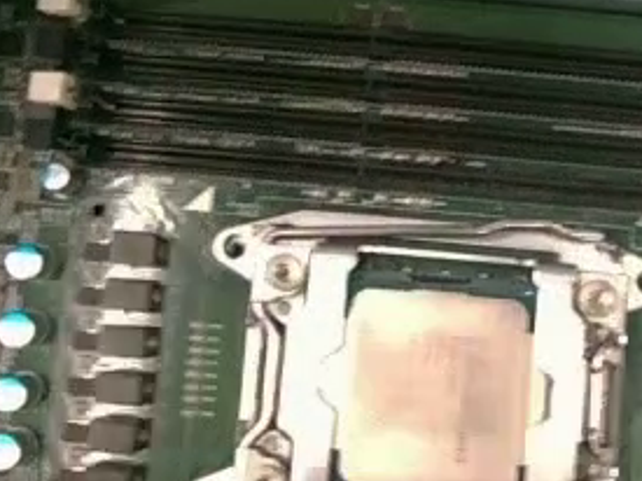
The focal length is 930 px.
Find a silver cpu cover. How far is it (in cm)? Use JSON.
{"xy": [414, 400], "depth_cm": 20.0}
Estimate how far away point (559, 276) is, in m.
0.205
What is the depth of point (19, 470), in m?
0.204
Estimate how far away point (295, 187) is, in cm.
21.2
